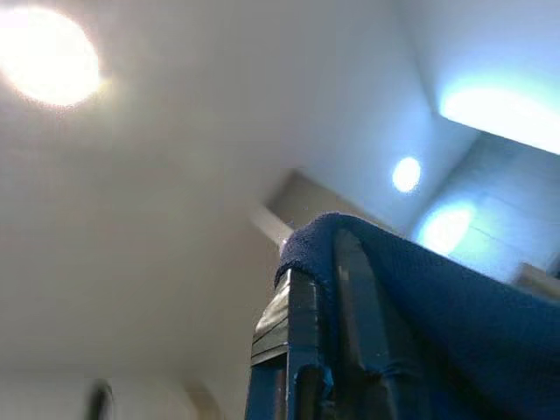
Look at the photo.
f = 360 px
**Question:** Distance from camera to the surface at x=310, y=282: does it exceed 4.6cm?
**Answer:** Yes

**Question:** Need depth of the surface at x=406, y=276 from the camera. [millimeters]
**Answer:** Roughly 89mm

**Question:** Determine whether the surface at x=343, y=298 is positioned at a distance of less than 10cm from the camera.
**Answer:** Yes

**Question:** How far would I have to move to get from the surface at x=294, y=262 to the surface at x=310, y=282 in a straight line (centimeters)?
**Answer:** Roughly 0.7cm

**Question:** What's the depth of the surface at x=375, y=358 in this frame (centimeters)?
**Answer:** Roughly 6.3cm

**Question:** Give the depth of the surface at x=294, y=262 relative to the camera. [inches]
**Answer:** Roughly 3.3in

